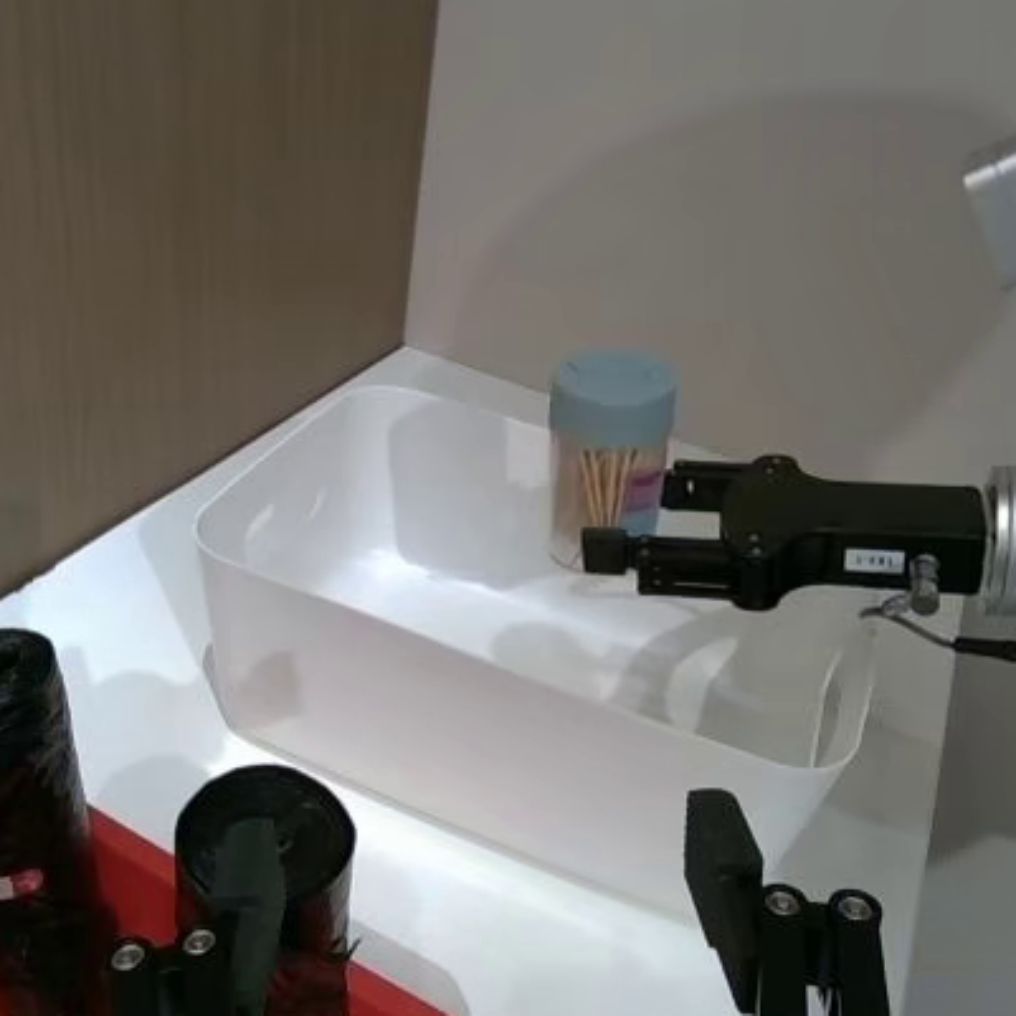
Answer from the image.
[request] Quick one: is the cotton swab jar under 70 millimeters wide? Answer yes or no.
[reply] Yes
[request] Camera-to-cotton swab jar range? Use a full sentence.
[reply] From the lens, the cotton swab jar is about 389 millimeters away.
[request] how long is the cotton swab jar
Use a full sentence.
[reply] Lengthwise, the cotton swab jar comes in at around 72 millimeters.
